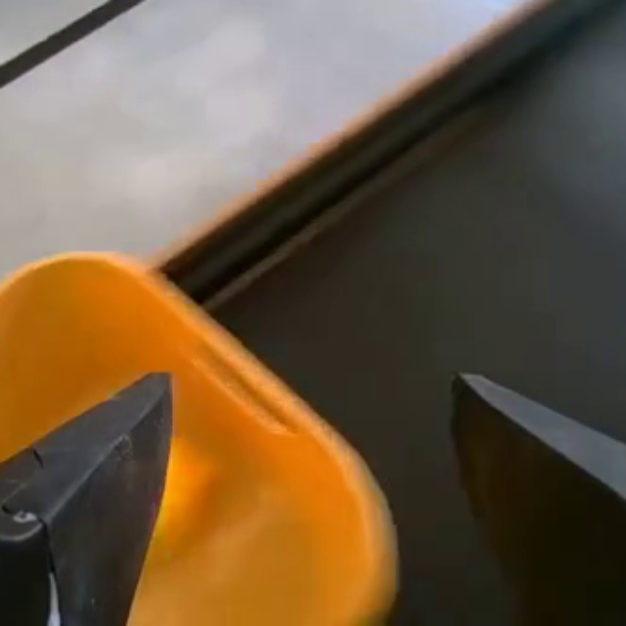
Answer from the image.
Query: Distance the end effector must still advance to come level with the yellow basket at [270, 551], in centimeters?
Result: 6.7 centimeters.
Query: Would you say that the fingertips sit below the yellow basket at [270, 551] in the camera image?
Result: No.
